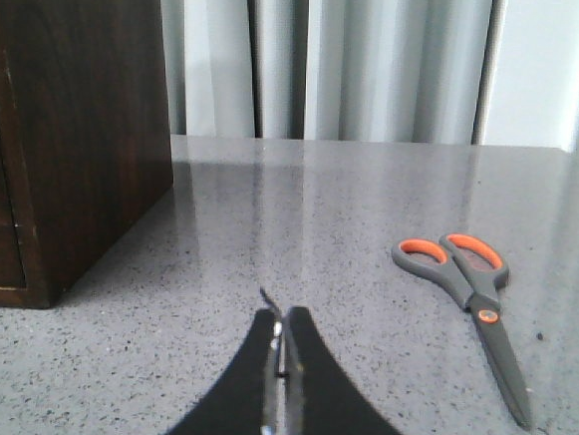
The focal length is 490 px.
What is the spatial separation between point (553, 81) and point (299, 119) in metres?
0.362

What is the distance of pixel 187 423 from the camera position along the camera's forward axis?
0.230 ft

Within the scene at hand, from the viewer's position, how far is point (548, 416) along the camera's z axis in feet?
0.763

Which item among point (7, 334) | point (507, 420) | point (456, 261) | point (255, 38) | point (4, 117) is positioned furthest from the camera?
point (255, 38)

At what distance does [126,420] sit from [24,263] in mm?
127

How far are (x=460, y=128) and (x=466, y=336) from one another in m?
0.518

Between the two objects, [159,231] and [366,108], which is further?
[366,108]

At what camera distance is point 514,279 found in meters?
0.353

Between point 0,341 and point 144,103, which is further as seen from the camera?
point 144,103

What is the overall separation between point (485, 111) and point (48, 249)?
2.070 feet

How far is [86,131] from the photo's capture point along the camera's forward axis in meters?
0.334

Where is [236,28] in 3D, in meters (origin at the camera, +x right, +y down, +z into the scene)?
(-0.076, -0.271, 0.699)

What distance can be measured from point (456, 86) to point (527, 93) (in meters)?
0.096

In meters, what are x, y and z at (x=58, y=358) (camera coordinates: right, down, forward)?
(-0.124, 0.076, 0.265)

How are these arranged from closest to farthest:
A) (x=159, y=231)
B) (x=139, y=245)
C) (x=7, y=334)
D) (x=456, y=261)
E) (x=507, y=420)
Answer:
(x=507, y=420) < (x=7, y=334) < (x=456, y=261) < (x=139, y=245) < (x=159, y=231)

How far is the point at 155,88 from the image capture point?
1.502 feet

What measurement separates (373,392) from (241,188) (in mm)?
329

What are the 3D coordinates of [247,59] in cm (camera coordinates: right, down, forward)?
(-6.3, -23.7, 72.8)

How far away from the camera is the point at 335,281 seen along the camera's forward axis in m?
0.346

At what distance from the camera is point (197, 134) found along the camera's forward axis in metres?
0.777

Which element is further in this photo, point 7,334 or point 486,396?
point 7,334

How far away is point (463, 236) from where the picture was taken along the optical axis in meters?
0.398

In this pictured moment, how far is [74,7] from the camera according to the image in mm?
307
